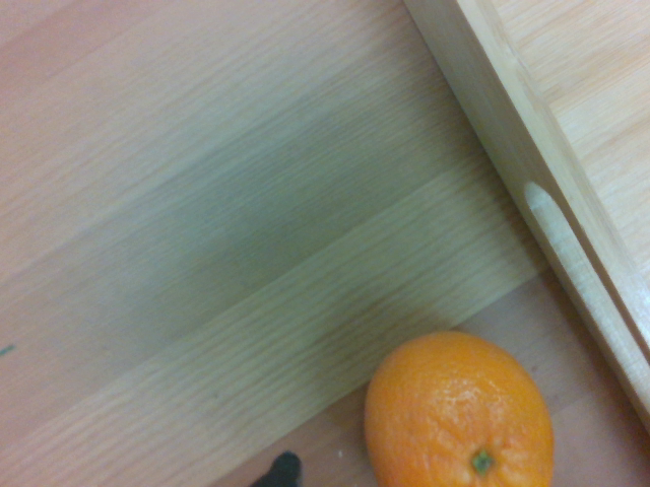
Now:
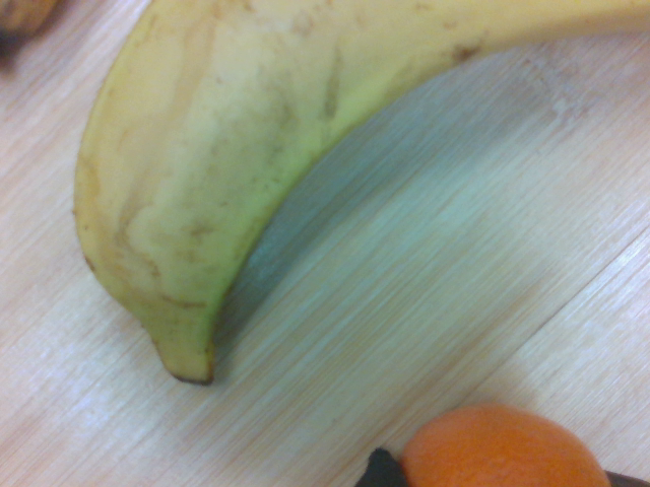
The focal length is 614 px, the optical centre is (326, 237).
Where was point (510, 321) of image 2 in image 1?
out of view
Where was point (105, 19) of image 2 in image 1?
out of view
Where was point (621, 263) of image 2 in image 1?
out of view
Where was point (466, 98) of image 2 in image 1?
out of view
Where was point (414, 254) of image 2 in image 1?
out of view
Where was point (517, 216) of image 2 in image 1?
out of view
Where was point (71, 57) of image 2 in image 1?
out of view
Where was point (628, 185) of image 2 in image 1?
out of view
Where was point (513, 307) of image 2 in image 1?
out of view
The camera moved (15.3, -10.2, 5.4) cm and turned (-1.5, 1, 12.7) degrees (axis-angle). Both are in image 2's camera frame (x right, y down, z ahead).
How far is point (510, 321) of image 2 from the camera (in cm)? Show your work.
Match in image 1: out of view, so can't triangulate
Depth ~ 21.4 cm
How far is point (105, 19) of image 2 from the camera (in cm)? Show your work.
Match in image 1: out of view, so can't triangulate
Depth ~ 20.0 cm
